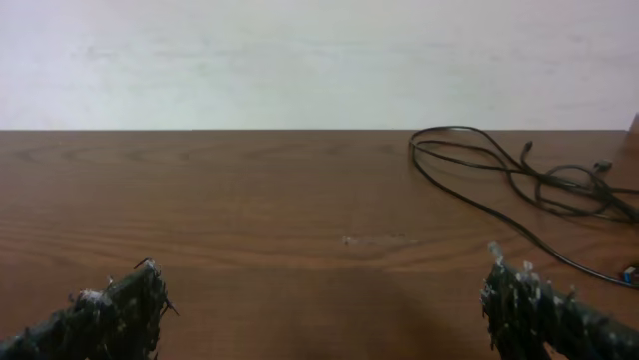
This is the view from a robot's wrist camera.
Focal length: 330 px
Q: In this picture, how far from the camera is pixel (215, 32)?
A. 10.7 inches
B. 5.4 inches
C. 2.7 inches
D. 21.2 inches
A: D
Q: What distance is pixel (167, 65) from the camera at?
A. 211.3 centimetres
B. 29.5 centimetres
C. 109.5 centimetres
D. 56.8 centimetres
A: D
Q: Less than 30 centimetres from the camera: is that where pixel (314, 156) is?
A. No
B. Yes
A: A
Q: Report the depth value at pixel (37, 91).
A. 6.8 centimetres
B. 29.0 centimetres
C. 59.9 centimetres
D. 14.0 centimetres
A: C
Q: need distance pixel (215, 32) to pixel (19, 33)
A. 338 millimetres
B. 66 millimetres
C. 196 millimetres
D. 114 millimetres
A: A
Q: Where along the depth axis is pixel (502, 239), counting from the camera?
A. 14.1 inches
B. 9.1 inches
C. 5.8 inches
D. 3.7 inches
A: A
